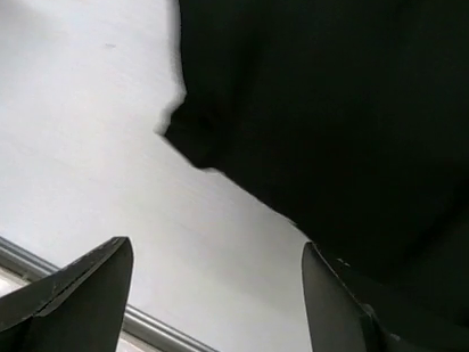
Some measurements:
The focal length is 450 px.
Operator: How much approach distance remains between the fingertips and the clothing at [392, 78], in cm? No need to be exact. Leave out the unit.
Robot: 10
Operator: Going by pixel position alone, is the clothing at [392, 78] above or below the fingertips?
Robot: Above
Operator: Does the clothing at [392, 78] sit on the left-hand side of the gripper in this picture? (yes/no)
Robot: No
